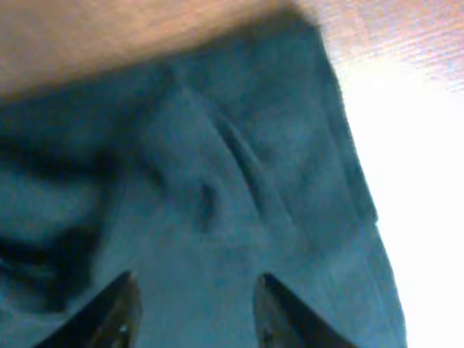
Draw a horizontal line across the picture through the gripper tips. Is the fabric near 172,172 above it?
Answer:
Yes
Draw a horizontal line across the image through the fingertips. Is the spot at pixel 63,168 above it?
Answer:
Yes
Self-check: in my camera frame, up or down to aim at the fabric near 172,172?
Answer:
Up
